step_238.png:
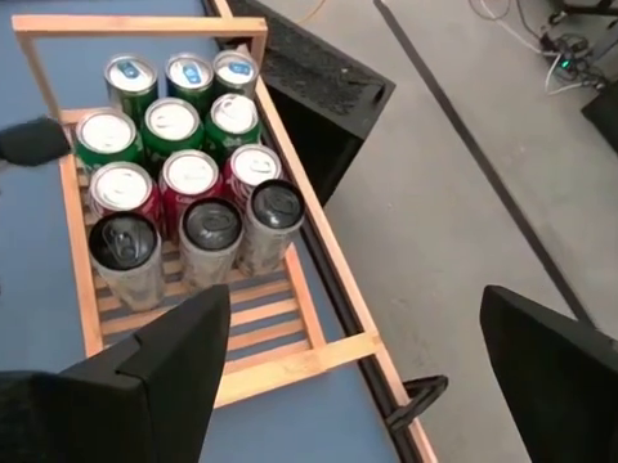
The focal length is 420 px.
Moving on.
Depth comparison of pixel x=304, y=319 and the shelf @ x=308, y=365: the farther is pixel x=304, y=319.
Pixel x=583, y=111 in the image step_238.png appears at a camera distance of 2.24 meters.
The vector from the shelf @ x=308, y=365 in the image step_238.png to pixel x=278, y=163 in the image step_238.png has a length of 0.22 meters.
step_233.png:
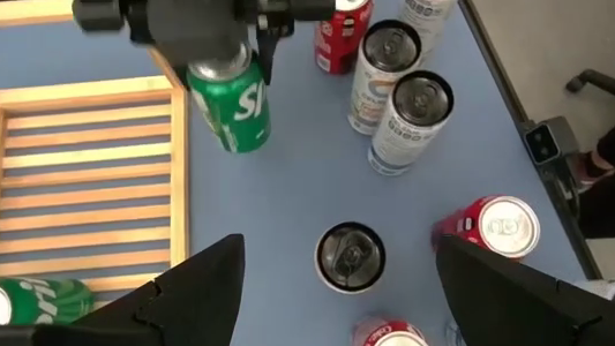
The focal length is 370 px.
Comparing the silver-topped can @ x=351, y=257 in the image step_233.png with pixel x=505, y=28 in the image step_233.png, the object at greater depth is pixel x=505, y=28 in the image step_233.png.
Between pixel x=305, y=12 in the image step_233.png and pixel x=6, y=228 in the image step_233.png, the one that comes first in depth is pixel x=305, y=12 in the image step_233.png.
